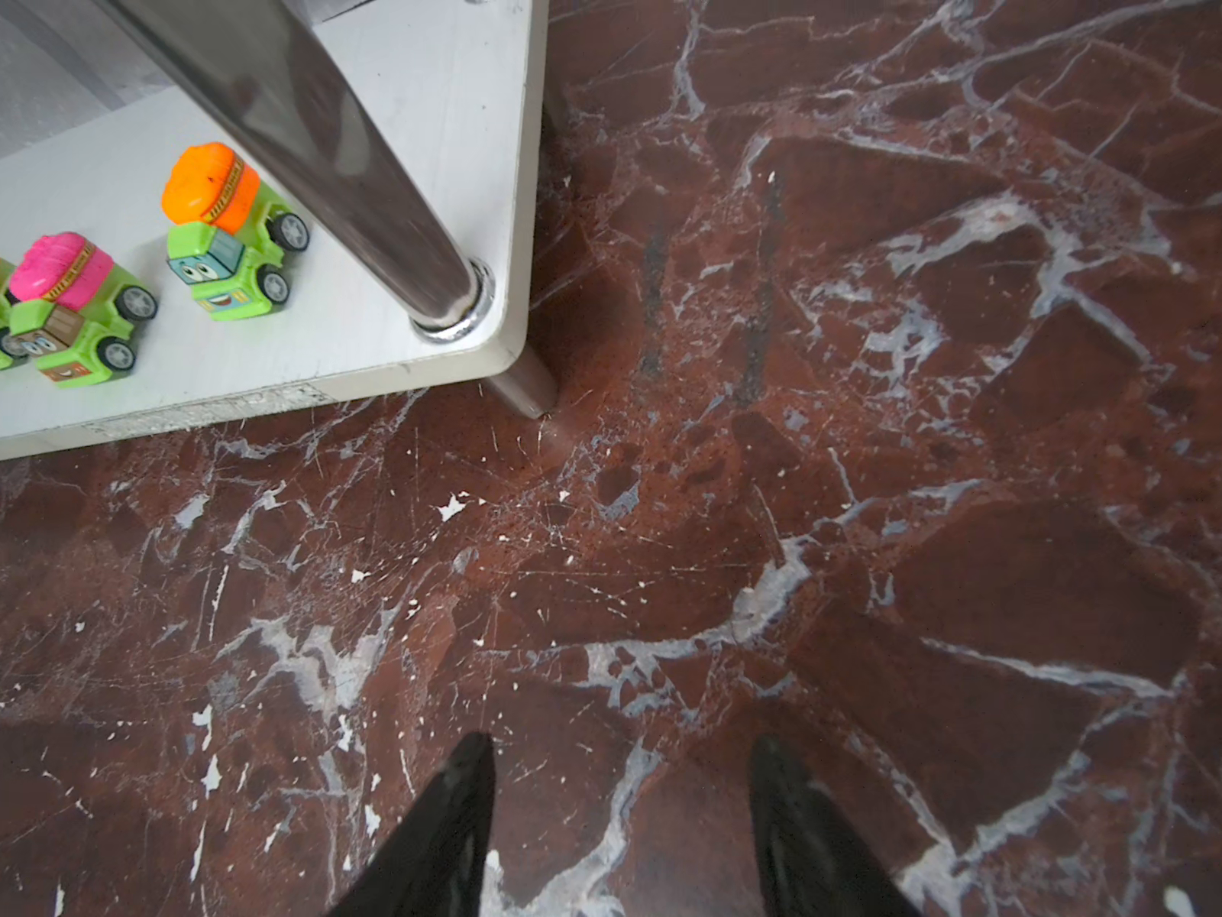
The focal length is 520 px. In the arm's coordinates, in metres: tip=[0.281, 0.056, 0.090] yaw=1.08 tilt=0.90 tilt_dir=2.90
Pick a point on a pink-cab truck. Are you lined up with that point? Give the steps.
Pink-cab truck: pixel (81, 303)
Spot straight below the gripper: (688, 727)
Offset right in the picture: about -0.210 m
Offset up in the picture: about 0.142 m
Picture right, in the arm's axes = (cos(yaw), sin(yaw)) = (cos(1.08), sin(1.08)) = (0.471, 0.882)
Picture up, in the arm's axes = (-sin(yaw), cos(yaw)) = (-0.882, 0.471)
Move = offset right * picture right + offset up * picture up = -0.210 * (0.471, 0.882) + 0.142 * (-0.882, 0.471) = (-0.224, -0.118) m
New position = tip + move = (0.281, 0.056) + (-0.224, -0.118) = (0.057, -0.062) m
Length of the move = sqrt((-0.224)^2 + (-0.118)^2) = 0.253 m
Lined up (within 0.02 m)? 0.253 >= 0.02, so no
